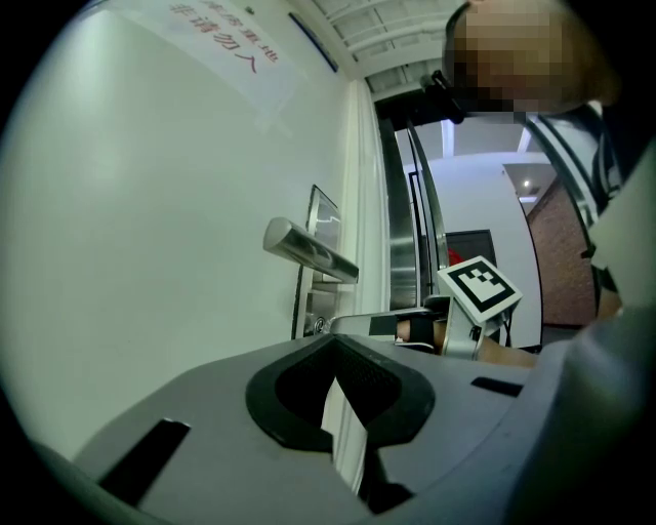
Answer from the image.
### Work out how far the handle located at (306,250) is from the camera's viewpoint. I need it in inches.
3.9in

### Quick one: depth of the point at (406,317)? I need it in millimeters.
127mm

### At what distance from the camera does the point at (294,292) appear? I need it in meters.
0.177m

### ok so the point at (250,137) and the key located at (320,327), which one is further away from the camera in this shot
the key located at (320,327)

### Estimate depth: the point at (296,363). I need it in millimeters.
70mm

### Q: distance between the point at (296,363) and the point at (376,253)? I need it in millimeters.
267mm

